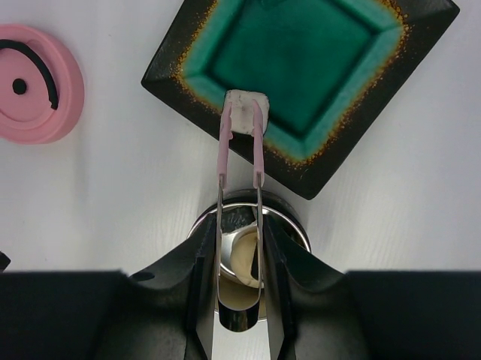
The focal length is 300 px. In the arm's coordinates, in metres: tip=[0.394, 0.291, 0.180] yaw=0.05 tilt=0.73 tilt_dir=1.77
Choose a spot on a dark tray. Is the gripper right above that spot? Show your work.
Dark tray: at (329, 60)
Going straight down, the gripper lands at: (263, 177)
Gap right in the image: about 0.063 m
Gap up in the image: about 0.113 m
Image right, in the arm's axes = (cos(yaw), sin(yaw)) = (cos(0.05), sin(0.05)) = (0.999, 0.050)
Image up, in the arm's axes = (-sin(yaw), cos(yaw)) = (-0.050, 0.999)
Move = gap right * image right + gap up * image up = 0.063 * (0.999, 0.050) + 0.113 * (-0.050, 0.999) = (0.057, 0.116) m
New position = tip + move = (0.394, 0.291) + (0.057, 0.116) = (0.451, 0.407) m
Distance to move = sqrt(0.057^2 + 0.116^2) = 0.129 m
Lined up (within 0.02 m)? 0.129 >= 0.02, so no
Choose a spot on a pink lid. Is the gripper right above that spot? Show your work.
Pink lid: at (40, 75)
Going straight down, the gripper lands at: (263, 177)
Gap right in the image: about -0.230 m
Gap up in the image: about 0.109 m
Image right, in the arm's axes = (cos(yaw), sin(yaw)) = (cos(0.05), sin(0.05)) = (0.999, 0.050)
Image up, in the arm's axes = (-sin(yaw), cos(yaw)) = (-0.050, 0.999)
Move = gap right * image right + gap up * image up = -0.230 * (0.999, 0.050) + 0.109 * (-0.050, 0.999) = (-0.235, 0.097) m
New position = tip + move = (0.394, 0.291) + (-0.235, 0.097) = (0.159, 0.388) m
Distance to move = sqrt((-0.235)^2 + 0.097^2) = 0.254 m
Lined up (within 0.02 m)? 0.254 >= 0.02, so no
